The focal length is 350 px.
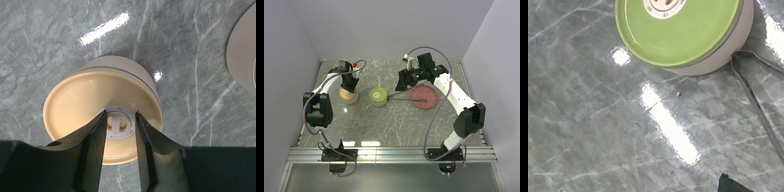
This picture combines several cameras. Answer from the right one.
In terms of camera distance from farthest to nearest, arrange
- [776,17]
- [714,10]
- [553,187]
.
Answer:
[553,187] → [776,17] → [714,10]

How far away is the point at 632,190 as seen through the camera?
391mm

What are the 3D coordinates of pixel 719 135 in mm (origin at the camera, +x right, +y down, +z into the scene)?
(63, 40, 358)

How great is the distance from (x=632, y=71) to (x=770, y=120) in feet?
0.518

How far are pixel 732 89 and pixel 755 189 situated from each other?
0.325ft

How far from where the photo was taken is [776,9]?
34.9cm

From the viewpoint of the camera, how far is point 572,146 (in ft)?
1.416

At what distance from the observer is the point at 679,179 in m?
0.370

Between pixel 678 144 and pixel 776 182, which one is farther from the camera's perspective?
pixel 678 144

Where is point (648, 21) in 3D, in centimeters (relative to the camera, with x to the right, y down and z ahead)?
(-0.8, -6.5, 32.5)

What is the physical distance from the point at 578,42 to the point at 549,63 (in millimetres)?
53

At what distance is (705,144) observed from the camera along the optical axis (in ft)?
1.189

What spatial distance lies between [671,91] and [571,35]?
0.156 meters

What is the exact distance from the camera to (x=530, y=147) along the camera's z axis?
0.460 meters

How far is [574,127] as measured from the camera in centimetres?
43.2

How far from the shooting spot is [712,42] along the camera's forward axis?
0.294 metres

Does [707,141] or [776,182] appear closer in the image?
[776,182]

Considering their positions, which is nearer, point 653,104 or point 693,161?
point 693,161

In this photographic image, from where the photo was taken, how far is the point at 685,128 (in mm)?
373

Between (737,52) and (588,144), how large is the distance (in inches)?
7.95

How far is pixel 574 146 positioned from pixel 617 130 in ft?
0.214

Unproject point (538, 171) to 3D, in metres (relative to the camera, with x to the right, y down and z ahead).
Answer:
(-0.158, 0.101, 0.451)

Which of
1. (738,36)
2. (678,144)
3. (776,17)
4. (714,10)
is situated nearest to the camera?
(714,10)
